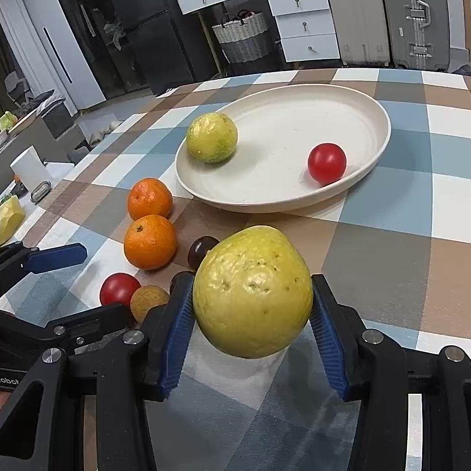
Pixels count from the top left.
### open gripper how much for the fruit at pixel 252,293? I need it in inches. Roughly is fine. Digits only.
2

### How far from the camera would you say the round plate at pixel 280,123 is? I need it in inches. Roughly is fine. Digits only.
12

